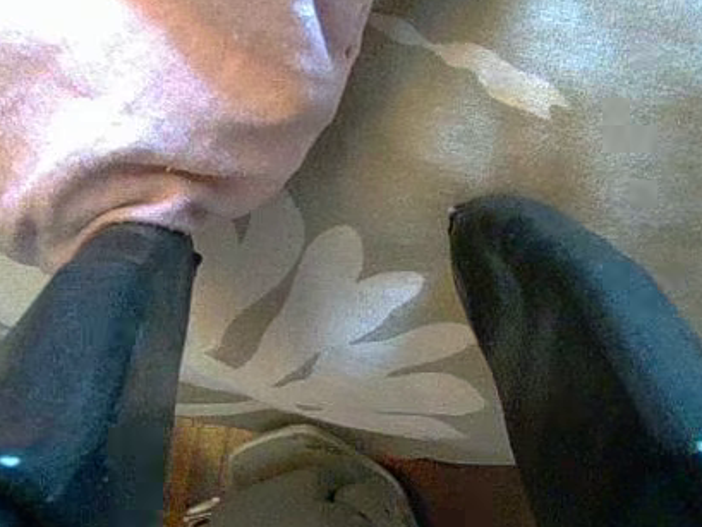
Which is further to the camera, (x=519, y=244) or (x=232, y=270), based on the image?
(x=232, y=270)

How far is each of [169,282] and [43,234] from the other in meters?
0.023

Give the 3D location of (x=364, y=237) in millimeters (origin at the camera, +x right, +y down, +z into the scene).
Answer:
(2, -4, 119)

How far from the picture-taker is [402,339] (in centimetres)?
13.5

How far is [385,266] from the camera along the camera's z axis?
0.123 metres

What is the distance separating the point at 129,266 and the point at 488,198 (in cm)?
5.5

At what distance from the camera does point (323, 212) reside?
11.6cm

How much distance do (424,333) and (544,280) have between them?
5.5 centimetres

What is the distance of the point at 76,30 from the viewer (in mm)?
83

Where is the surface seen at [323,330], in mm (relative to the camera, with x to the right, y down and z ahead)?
(-6, 14, 137)

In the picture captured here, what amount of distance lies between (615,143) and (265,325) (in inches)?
2.94

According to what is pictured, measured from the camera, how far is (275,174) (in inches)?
3.80

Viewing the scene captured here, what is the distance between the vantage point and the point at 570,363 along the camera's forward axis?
7.0cm

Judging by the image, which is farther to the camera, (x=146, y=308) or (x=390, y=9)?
(x=390, y=9)

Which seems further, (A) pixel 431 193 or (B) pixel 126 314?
(A) pixel 431 193

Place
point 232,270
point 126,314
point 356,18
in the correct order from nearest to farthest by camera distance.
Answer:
1. point 126,314
2. point 356,18
3. point 232,270

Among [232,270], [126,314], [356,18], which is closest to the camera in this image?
[126,314]

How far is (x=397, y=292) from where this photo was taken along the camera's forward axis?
0.127 metres

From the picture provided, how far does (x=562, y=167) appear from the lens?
0.334 ft

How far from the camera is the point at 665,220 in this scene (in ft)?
0.337

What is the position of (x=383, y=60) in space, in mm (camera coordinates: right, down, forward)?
(5, -30, 102)

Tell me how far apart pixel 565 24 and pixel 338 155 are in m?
0.038

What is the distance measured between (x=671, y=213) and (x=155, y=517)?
0.083 m
